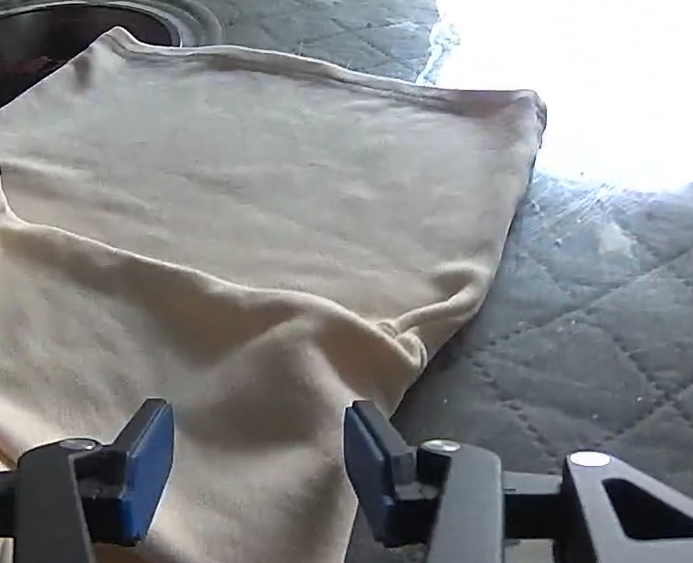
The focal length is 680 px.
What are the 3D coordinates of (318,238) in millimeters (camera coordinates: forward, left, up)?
(266, 11, 17)

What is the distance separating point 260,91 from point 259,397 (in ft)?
0.722

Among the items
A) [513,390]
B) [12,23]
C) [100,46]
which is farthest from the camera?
[12,23]

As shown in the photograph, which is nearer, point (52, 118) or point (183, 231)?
point (183, 231)

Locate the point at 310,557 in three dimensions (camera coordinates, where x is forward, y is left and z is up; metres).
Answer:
(0.159, 0.008, -0.069)

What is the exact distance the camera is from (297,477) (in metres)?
0.175

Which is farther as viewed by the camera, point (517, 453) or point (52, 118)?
point (52, 118)

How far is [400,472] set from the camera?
0.107 metres

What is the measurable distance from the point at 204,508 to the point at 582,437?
0.395 ft

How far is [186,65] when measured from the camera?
385mm

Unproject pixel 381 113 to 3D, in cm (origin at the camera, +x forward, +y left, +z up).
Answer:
(34.3, -1.9, 8.7)

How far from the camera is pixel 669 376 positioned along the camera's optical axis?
22.7 cm

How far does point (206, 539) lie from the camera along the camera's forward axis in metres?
0.159

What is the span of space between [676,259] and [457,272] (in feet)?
0.366

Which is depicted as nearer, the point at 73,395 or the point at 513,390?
the point at 73,395

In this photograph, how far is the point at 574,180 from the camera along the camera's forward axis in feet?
1.047

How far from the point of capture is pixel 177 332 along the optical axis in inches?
8.35

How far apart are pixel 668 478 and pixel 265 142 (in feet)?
0.757

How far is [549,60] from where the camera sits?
1.409 feet

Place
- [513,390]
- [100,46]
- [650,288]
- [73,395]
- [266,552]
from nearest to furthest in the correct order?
[266,552]
[73,395]
[513,390]
[650,288]
[100,46]

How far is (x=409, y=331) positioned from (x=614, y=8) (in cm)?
46.5

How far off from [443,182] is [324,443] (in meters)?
0.155

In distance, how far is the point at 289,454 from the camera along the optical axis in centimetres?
17.9
